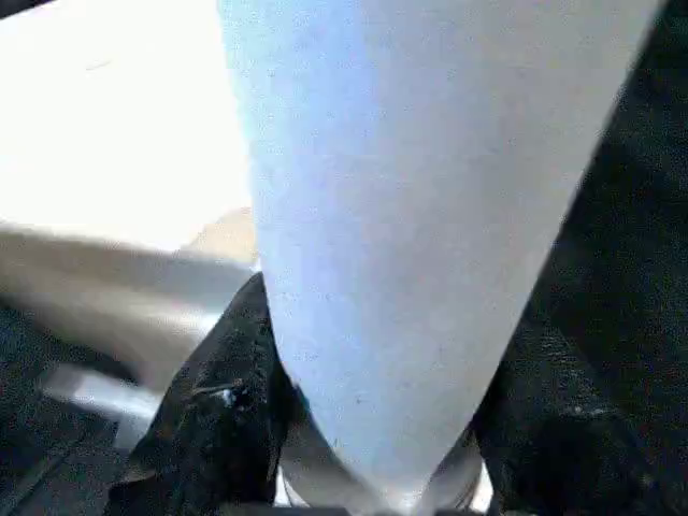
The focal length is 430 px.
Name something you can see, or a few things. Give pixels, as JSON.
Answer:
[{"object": "leg", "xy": [431, 215]}]

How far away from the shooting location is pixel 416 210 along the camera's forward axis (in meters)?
0.053
